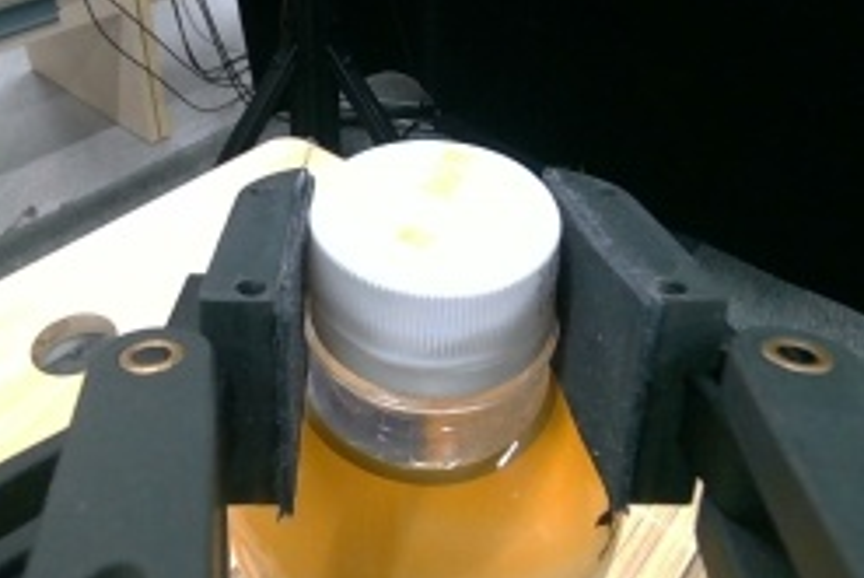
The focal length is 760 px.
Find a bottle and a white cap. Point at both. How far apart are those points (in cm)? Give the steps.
Bottle: pixel (452, 499), depth: about 8.4 cm
White cap: pixel (435, 225), depth: about 8.8 cm
Difference in the image plane: about 3.0 cm
Depth difference = 8.8 - 8.4 = 0.4 cm
Distance = sqrt(difference in the image plane^2 + depth difference^2) = sqrt(3.0^2 + 0.4^2) = 3.0 cm
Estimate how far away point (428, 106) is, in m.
1.691
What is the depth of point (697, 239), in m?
1.314
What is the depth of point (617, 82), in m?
1.288
